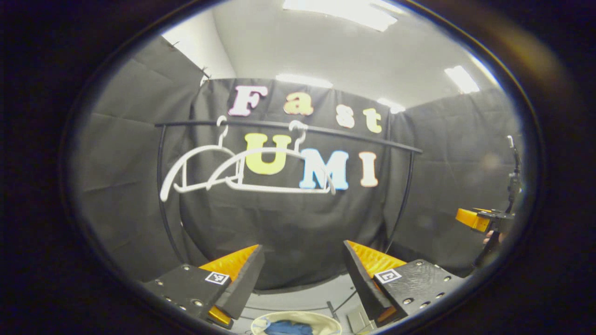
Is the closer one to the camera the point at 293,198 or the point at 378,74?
the point at 293,198

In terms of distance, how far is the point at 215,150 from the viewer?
93.9 centimetres

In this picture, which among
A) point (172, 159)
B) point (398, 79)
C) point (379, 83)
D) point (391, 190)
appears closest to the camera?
point (172, 159)

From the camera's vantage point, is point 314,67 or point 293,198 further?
point 314,67

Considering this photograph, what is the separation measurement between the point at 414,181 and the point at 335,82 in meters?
3.154

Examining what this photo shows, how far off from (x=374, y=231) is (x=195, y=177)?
1.505m

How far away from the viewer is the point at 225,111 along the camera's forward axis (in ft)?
3.300

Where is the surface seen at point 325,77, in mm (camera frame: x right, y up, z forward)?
(623, 2403, 2746)

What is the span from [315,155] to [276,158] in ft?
0.898

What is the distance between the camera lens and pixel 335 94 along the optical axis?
1.145 metres

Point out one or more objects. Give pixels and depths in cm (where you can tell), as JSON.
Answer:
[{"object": "rail", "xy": [285, 126], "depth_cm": 43.5}, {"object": "hamper", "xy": [321, 321]}, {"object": "blue clothes", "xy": [288, 328]}]

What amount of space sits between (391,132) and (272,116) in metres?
1.083

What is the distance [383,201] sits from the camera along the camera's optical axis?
109.9 centimetres

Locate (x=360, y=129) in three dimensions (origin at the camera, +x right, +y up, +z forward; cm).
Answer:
(52.2, 38.5, 111.9)

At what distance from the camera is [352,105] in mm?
1142

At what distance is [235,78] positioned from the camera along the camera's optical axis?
40.52 inches

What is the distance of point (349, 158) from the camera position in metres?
1.064

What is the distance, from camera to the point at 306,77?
2.878m
